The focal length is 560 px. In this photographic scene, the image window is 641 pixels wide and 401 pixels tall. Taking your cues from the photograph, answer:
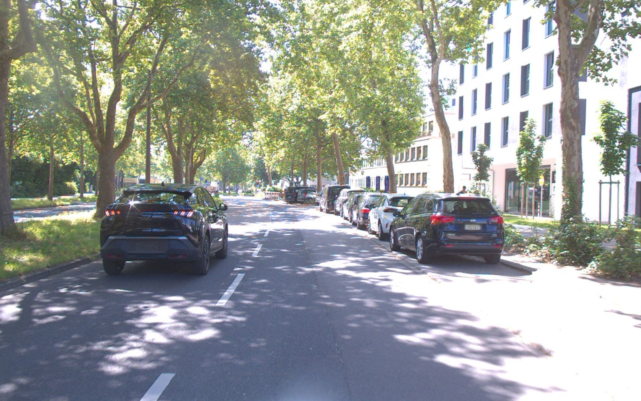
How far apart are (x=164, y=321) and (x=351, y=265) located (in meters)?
5.55

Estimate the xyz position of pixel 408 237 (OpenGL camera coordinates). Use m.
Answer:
(2.09, -0.83, -13.26)

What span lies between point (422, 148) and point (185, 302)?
2247 inches

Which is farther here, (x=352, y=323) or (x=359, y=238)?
(x=359, y=238)

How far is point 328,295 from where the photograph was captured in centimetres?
808

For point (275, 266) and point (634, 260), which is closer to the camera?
point (634, 260)

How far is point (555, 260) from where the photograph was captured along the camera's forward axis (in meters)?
11.7

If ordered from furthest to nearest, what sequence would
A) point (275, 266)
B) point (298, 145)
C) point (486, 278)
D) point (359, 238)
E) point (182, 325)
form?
point (298, 145), point (359, 238), point (275, 266), point (486, 278), point (182, 325)

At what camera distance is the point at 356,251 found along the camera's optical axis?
1441 cm

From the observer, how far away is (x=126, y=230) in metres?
9.05

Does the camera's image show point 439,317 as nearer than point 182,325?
No

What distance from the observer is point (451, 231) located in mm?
11622

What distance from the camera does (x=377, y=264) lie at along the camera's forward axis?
11635 millimetres

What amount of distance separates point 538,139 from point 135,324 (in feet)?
91.6

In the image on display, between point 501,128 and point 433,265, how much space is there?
33.3m

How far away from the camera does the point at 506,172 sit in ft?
159

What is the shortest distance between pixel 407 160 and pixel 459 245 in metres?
56.8

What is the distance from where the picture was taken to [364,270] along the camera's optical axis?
10.8 meters

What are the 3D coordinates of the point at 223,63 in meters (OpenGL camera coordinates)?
(-3.94, 5.30, -22.78)

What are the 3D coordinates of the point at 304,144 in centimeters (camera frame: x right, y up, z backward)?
(-179, 604, -6401)

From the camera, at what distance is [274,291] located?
28.0ft

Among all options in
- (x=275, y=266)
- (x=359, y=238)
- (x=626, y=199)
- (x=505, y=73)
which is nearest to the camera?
(x=275, y=266)

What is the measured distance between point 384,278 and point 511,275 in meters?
2.45
